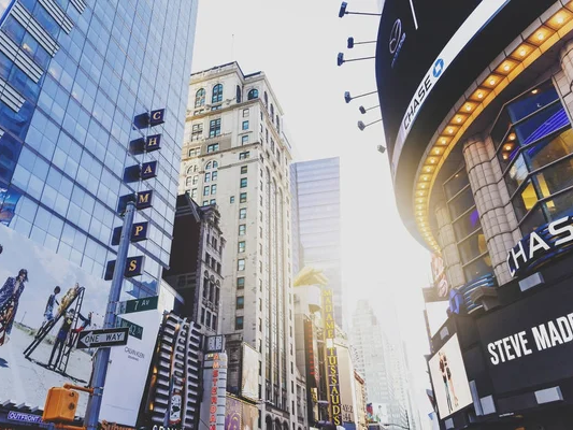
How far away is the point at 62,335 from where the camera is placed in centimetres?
3246

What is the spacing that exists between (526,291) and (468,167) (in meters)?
10.6

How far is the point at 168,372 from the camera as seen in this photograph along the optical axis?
145 feet

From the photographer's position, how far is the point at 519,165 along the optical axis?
2388 cm

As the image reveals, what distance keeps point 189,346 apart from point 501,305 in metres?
35.3

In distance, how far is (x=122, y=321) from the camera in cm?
1413

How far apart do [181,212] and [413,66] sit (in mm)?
42271

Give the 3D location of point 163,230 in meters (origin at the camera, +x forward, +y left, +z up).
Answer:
(50.38, 13.81, -1.76)

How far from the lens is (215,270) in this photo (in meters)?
62.2

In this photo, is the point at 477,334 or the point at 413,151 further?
the point at 413,151

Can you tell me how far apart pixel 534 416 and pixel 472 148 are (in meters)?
15.0

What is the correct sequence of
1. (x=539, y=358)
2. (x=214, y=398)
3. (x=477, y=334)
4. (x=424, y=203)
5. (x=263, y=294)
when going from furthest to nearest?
(x=263, y=294), (x=214, y=398), (x=424, y=203), (x=477, y=334), (x=539, y=358)

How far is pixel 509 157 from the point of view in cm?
2513

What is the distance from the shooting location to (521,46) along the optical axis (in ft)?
73.9

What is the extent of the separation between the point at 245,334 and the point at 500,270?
4888 centimetres

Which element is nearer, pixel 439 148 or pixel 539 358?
pixel 539 358

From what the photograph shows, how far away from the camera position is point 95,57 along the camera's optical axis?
4344 centimetres

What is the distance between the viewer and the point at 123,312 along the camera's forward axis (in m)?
13.9

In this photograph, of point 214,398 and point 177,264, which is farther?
point 177,264

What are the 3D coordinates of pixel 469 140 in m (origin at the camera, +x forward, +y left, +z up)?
(28.22, -11.29, 4.62)

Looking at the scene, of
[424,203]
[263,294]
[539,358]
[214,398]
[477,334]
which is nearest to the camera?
[539,358]

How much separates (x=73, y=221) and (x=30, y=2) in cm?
1777

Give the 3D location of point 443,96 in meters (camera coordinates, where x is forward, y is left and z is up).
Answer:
(26.72, -9.20, 6.97)
